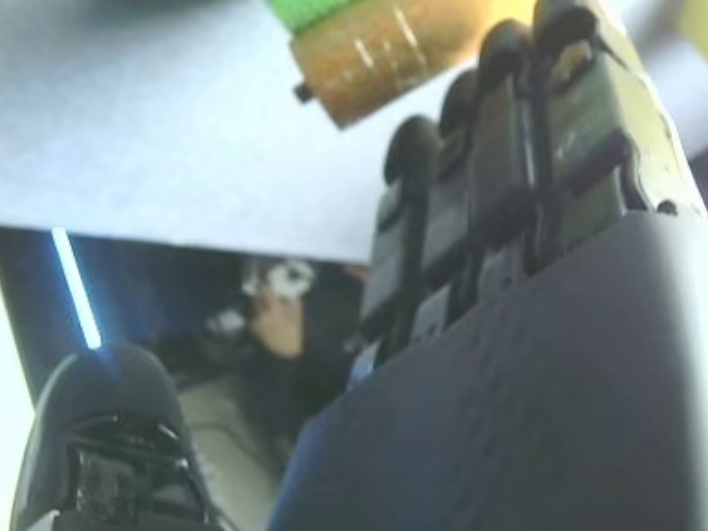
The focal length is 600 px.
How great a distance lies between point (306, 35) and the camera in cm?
16.3

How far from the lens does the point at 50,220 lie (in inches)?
11.39

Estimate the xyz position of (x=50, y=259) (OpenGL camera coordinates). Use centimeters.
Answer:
(-26.1, 0.7, -56.0)

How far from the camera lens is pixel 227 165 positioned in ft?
1.034

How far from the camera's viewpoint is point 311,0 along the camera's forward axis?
0.519 feet

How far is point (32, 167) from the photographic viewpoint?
0.258m

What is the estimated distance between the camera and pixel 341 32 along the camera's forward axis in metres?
0.160

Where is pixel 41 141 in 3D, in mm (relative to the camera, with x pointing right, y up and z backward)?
(-121, 49, -249)

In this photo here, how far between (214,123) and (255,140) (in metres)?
0.028

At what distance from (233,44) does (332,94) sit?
4.01 inches

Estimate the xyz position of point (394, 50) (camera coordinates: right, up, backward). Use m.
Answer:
(0.011, 0.058, -0.161)

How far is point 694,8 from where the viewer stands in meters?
0.351

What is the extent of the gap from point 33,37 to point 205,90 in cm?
6.9

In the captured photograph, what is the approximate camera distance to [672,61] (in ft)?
1.417

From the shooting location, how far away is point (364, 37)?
0.159 m
